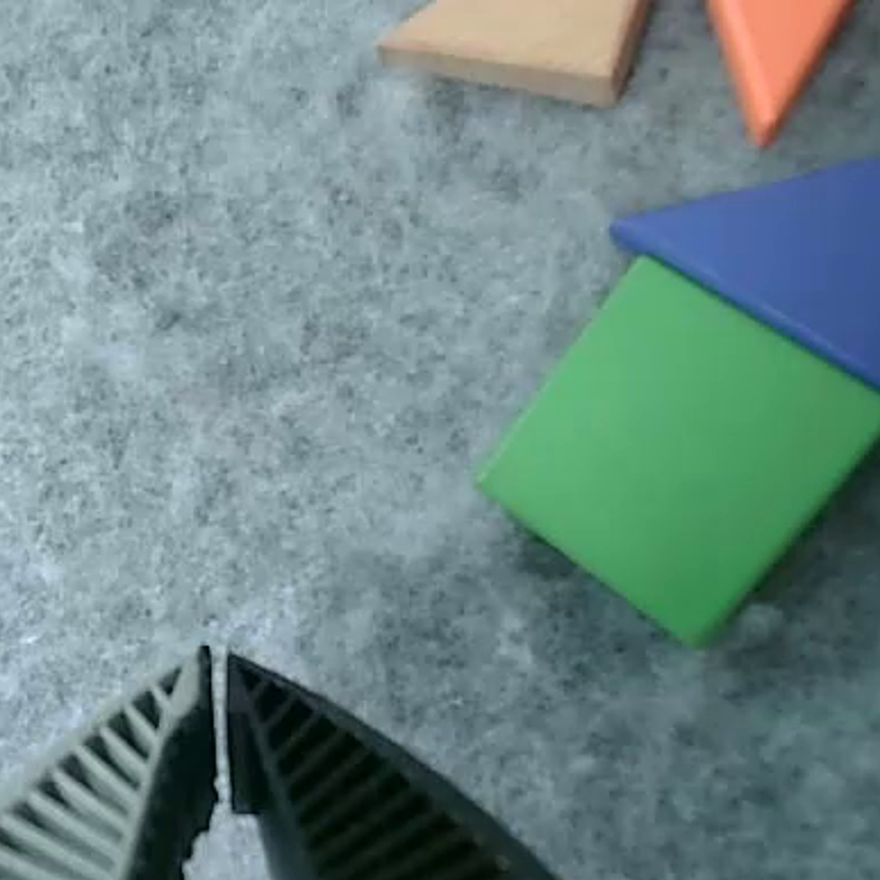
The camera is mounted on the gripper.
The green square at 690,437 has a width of 3.5 cm.
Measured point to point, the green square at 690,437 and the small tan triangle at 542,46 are 5.7 cm apart.
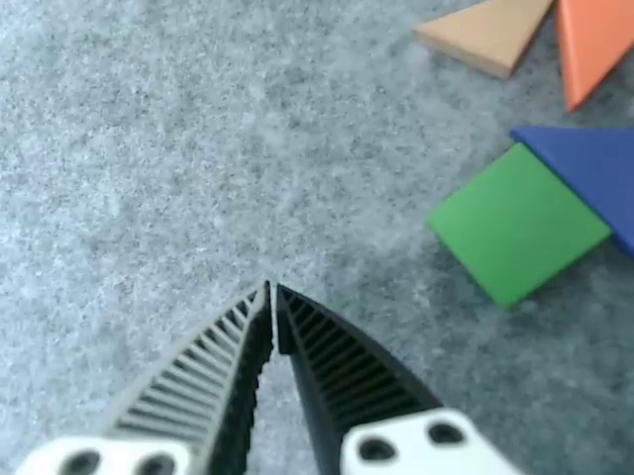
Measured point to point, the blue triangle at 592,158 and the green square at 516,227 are 2.8 cm apart.
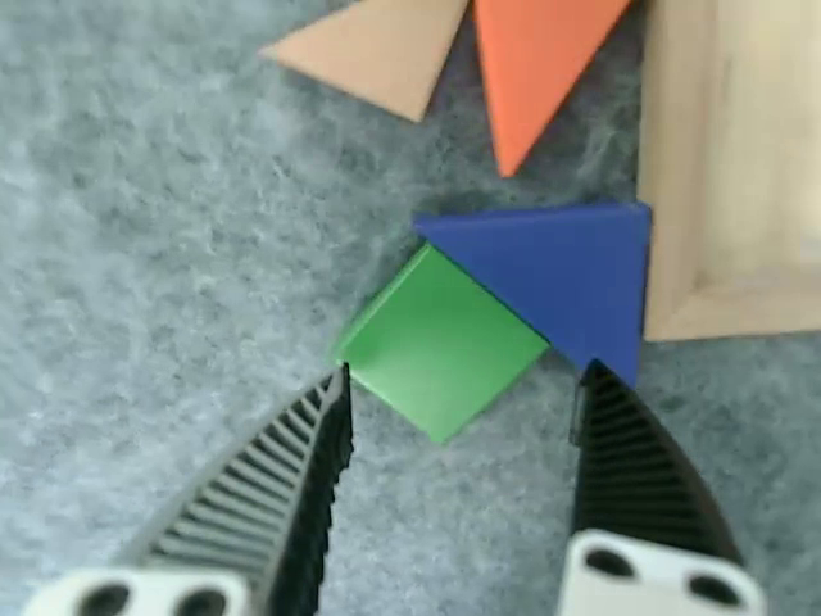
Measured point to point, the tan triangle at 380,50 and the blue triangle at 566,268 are 5.8 cm apart.
